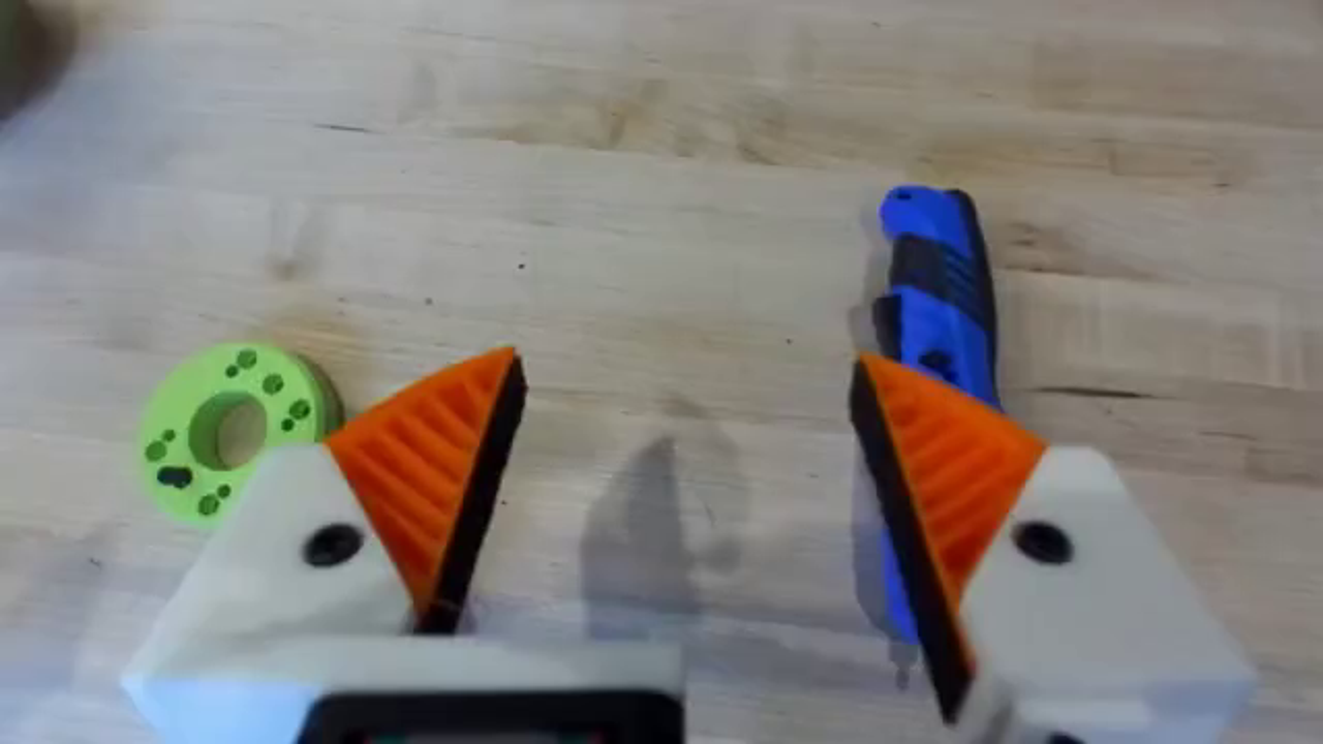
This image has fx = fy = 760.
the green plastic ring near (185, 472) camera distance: 35 cm.
